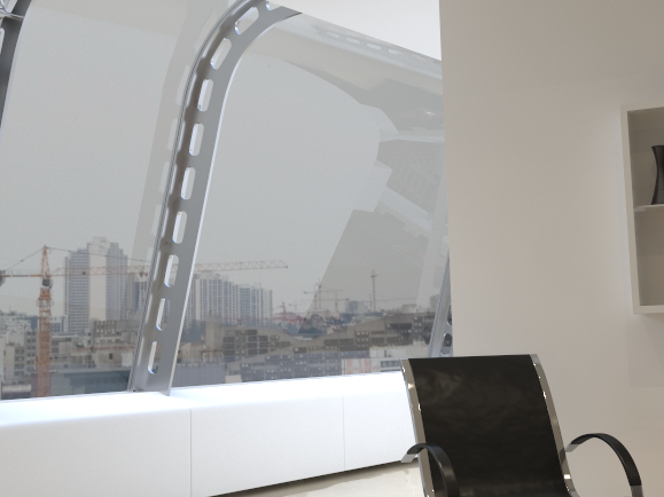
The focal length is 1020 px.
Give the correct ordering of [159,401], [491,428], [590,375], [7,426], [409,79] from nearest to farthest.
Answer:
[491,428] < [590,375] < [7,426] < [159,401] < [409,79]

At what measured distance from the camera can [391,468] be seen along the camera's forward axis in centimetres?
820

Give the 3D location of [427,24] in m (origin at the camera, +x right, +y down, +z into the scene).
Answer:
(0.57, -1.35, 6.04)

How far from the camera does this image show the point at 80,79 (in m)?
6.10

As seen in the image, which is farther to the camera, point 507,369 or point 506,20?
point 506,20

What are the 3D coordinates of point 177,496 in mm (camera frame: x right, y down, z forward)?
(-968, 1552, 6489)

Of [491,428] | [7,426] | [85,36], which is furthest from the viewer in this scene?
[85,36]

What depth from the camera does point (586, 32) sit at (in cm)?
470

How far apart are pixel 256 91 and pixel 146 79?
959mm

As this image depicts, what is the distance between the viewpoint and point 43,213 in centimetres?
611

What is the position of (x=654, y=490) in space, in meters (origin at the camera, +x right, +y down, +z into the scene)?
(1.40, 1.05, 4.44)

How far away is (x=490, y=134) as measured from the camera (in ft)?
16.0

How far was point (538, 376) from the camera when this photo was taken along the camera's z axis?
14.3 feet

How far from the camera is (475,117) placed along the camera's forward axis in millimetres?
4925

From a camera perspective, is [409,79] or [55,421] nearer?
[55,421]

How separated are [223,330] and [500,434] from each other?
360 centimetres

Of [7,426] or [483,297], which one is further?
[7,426]

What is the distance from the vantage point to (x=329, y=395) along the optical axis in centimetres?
769

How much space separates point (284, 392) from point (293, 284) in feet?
2.91

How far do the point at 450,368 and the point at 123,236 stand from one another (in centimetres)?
298

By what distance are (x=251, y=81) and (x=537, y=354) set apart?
10.7 ft

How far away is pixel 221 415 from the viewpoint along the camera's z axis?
683 centimetres

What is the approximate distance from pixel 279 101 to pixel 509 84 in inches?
111
